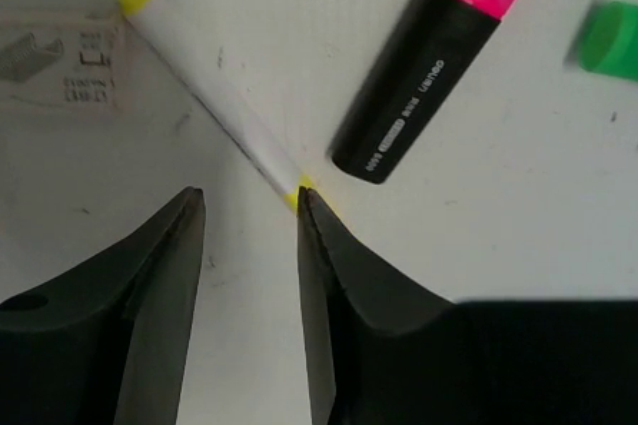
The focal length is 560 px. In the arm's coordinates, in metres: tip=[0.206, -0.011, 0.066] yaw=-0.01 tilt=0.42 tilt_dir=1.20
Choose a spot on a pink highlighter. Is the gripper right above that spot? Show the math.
Pink highlighter: at (458, 10)
Going straight down, the gripper lands at: (229, 102)
Offset right in the picture ≈ 0.073 m
Offset up in the picture ≈ 0.036 m
Picture right, in the arm's axes = (cos(yaw), sin(yaw)) = (cos(-0.01), sin(-0.01)) = (1.000, -0.010)
Picture up, in the arm's axes = (-sin(yaw), cos(yaw)) = (0.010, 1.000)
Move = offset right · picture right + offset up · picture up = 0.073 · (1.000, -0.010) + 0.036 · (0.010, 1.000) = (0.073, 0.035) m
Goal = tip + move = (0.206, -0.011) + (0.073, 0.035) = (0.279, 0.024) m
Length of the move = √(0.073² + 0.035²) = 0.081 m
Lined up (within 0.02 m)? 0.081 ≥ 0.02, so no
